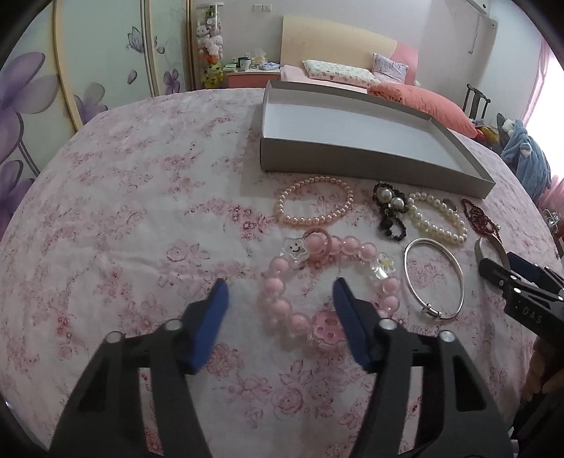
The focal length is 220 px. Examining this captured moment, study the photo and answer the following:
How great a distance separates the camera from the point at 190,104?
29.8cm

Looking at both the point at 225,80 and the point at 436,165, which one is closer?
the point at 436,165

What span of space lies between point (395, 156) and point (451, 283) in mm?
124

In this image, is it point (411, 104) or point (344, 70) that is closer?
point (411, 104)

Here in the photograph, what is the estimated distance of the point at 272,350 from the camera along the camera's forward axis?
10.5cm

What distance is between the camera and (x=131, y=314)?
105 millimetres

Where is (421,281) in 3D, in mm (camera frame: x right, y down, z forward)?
(105, 39, 135)

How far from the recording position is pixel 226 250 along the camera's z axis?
140mm

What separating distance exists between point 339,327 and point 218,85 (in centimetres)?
215.6

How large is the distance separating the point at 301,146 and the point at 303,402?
18.0 cm

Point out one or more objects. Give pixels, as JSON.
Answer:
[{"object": "pink bead bracelet", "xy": [282, 310]}]

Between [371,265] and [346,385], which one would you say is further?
[371,265]

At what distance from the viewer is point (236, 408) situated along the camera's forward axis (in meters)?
0.08

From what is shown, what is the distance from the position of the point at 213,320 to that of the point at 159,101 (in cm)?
43.3

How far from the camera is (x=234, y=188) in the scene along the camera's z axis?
0.18 meters

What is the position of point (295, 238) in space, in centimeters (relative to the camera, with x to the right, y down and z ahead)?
(1.0, 0.6, 15.0)

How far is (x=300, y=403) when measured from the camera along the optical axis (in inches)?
3.42

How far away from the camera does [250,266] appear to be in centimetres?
13.5
